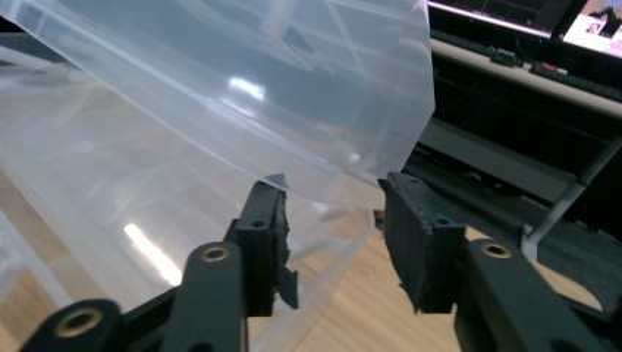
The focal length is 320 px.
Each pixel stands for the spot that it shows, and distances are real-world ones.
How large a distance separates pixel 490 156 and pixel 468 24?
60.3 cm

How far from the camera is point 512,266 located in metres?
0.064

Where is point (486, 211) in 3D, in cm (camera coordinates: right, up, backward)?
(94.1, -18.6, -168.8)

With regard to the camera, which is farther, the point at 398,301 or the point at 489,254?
the point at 398,301

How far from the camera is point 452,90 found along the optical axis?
1677 mm

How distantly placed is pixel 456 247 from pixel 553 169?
1671 millimetres

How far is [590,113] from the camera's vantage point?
825 mm

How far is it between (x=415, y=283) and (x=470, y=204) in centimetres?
184.4

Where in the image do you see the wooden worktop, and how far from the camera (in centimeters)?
(352,308), 28.9 centimeters

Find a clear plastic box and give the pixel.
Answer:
(220,110)

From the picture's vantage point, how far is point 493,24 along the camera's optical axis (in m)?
1.301

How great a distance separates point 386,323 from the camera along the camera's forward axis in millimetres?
284

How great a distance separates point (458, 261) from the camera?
74 mm

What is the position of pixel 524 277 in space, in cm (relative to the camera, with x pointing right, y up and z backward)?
(4.1, -1.9, -6.0)

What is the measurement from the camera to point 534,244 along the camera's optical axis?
1.479 m

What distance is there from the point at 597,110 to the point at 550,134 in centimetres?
88.1

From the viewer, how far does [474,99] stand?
5.433 feet

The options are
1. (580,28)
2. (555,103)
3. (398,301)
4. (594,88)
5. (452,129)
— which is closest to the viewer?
(398,301)

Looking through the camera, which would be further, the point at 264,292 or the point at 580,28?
the point at 580,28
